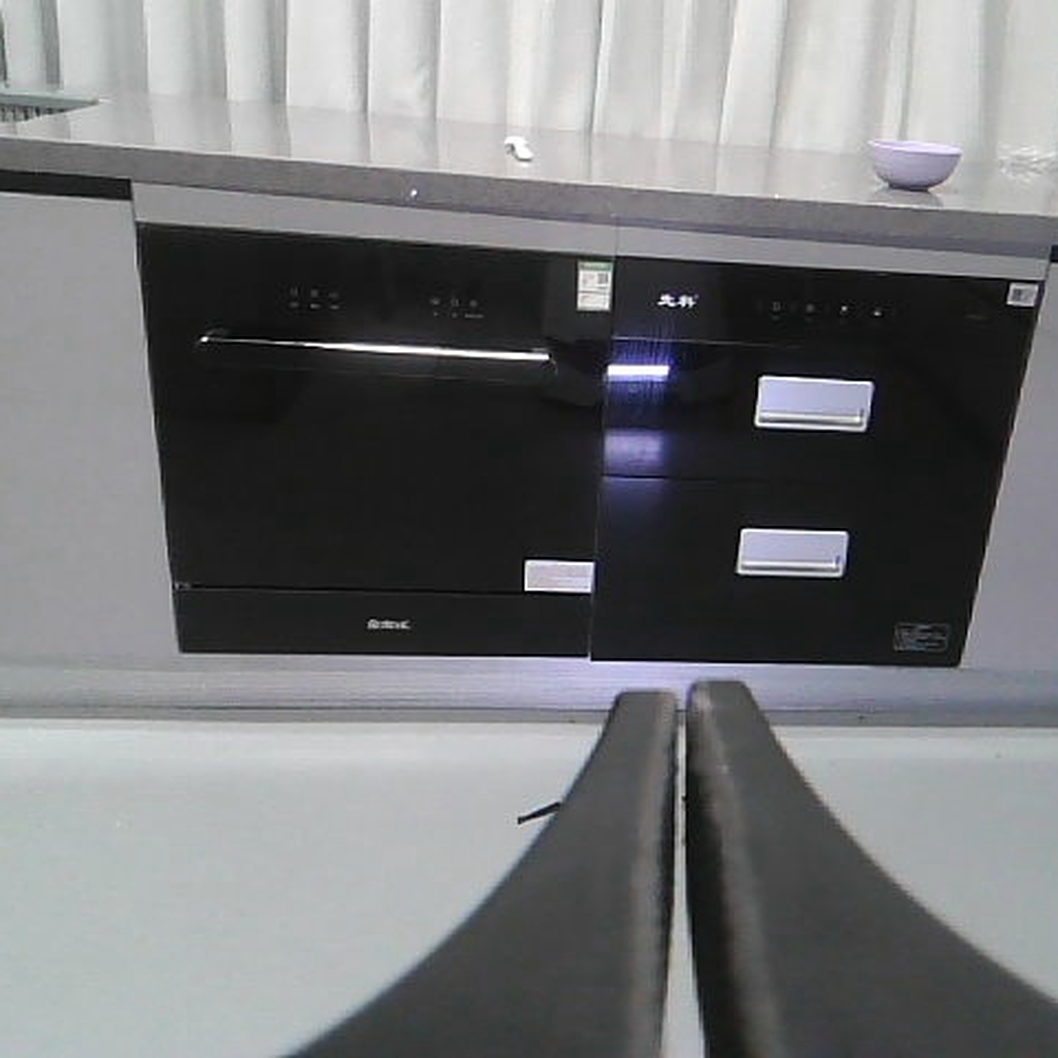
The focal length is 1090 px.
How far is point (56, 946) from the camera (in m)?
1.225
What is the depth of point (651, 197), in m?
1.386
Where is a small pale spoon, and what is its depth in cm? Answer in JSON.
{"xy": [519, 150], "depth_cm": 155.3}
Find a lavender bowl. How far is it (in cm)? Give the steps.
Location: (918, 162)
Edges: (873, 163), (954, 169)
Size in the image = √((954 − 873)² + (169 − 163)²) = 81 px
Real size ≈ 11.3 cm
Depth = focal length × real size / size in the image = 1090 × 11.3 / 81 = 152.1 cm
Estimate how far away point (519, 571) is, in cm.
159.4
